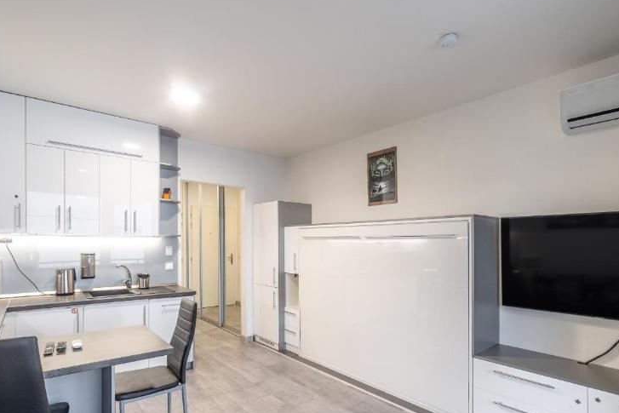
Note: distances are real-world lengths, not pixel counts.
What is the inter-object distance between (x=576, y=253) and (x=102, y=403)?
334cm

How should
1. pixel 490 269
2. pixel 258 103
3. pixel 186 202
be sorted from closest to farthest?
pixel 490 269 → pixel 258 103 → pixel 186 202

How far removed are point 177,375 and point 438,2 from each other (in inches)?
114

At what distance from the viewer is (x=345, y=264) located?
359cm

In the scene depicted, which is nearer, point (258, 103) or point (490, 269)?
point (490, 269)

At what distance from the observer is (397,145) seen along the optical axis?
12.7 ft

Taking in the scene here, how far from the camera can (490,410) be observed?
237 centimetres

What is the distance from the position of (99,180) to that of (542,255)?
4089 mm

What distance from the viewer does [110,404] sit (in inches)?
80.5

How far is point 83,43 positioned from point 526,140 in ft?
10.8

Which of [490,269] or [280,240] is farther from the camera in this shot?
[280,240]

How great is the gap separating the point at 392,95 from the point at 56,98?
3061mm

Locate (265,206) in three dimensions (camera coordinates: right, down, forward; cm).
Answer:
(-61, 2, 481)

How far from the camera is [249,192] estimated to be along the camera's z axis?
5.08 meters

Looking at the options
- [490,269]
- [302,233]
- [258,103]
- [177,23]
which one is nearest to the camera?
[177,23]

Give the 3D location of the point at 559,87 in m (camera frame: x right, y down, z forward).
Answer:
(1.91, -0.89, 2.66)

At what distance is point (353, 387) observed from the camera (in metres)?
3.27

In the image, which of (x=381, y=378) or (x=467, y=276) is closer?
(x=467, y=276)

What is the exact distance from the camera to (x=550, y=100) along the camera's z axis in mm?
2695

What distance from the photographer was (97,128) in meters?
3.63

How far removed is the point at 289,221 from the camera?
4.66 meters

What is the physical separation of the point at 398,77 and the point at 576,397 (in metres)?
2.52

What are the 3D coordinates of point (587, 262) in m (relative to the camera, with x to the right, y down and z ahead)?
(1.88, 0.39, 2.24)
